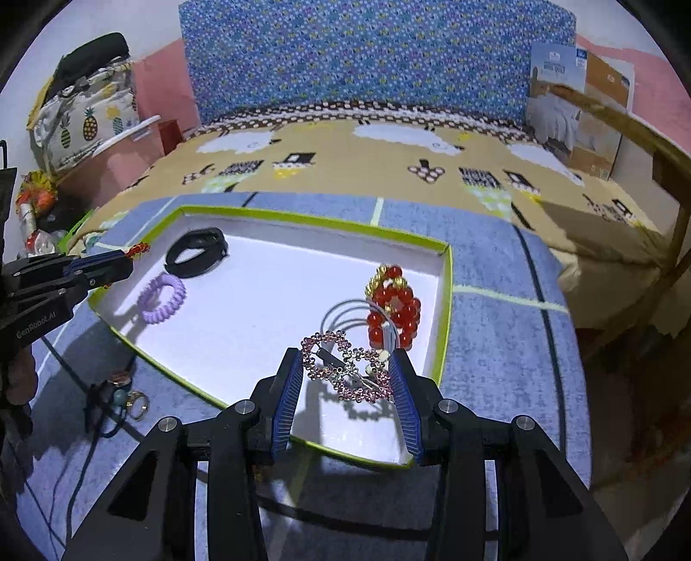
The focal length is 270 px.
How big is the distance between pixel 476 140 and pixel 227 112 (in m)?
1.168

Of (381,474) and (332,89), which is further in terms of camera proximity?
(332,89)

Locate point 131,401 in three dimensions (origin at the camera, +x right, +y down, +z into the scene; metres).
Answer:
(-0.150, 0.079, 0.130)

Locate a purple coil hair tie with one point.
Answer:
(162,298)

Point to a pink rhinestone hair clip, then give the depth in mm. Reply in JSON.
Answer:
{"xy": [346, 367], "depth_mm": 120}

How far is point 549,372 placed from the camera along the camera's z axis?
13.6 cm

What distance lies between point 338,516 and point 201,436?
0.275ft

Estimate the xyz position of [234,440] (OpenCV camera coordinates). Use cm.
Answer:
(-3.0, 4.2, 6.1)

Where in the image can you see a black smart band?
[197,253]

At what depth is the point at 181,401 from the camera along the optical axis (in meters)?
0.136

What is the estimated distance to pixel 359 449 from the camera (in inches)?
4.78

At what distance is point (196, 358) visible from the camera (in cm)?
15.8

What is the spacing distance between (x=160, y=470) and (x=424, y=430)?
2.96 inches

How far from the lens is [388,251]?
20.1 centimetres

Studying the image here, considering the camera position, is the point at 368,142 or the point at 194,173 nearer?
the point at 194,173

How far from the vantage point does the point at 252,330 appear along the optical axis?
173mm

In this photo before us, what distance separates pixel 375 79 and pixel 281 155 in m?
0.728

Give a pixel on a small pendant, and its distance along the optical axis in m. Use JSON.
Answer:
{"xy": [128, 395], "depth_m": 0.132}

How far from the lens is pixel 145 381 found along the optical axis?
14.3 cm

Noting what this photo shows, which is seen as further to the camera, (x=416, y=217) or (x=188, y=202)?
(x=188, y=202)

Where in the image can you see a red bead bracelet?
(393, 307)

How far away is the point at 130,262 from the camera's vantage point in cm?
15.5

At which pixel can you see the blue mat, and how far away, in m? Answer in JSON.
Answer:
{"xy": [497, 345], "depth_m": 0.155}
